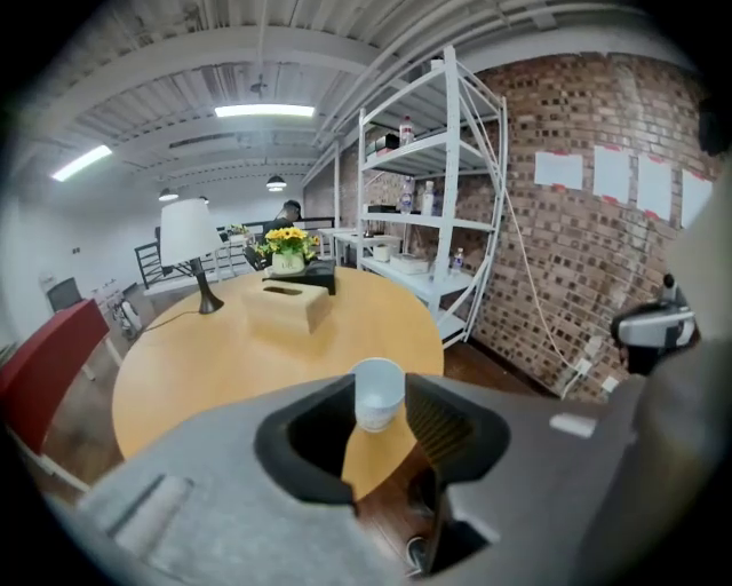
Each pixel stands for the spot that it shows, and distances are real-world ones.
Question: Please give distance of pixel column 279, row 223 from pixel column 487, row 332. Write numbers in words.
Answer: one hundred ninety-two centimetres

Question: Find the distance between pixel column 487, row 332 and the camera. Write numbers in words.
Answer: one hundred eighteen centimetres

Question: what depth is pixel column 271, row 317 at
Write numbers in words.
Answer: forty-two centimetres

Question: the depth at pixel column 525, row 226? Write numbers in words.
Answer: eighty-one centimetres

Question: Depth-wise, pixel column 286, row 284 or pixel column 279, row 223: which comes first?
Answer: pixel column 286, row 284

